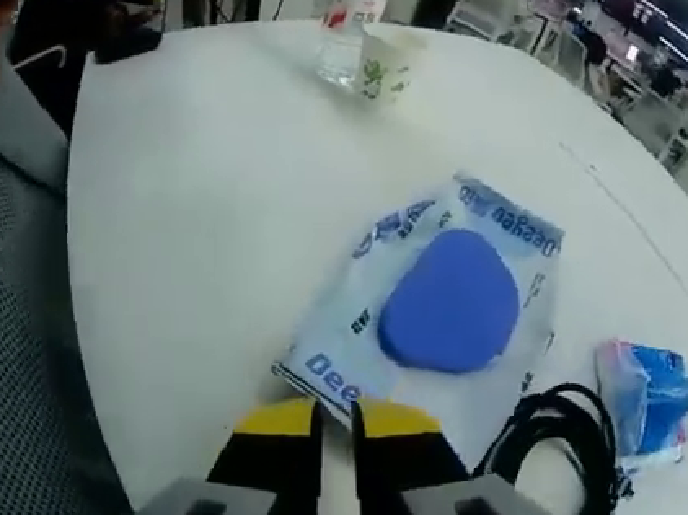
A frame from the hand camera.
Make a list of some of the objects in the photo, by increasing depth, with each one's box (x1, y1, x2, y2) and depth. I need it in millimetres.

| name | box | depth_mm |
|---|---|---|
| white blue plastic bag | [272, 174, 564, 471] | 154 |
| blue clay slab | [378, 230, 520, 373] | 183 |
| paper cup | [355, 23, 426, 104] | 275 |
| gray mesh chair | [536, 28, 587, 90] | 1745 |

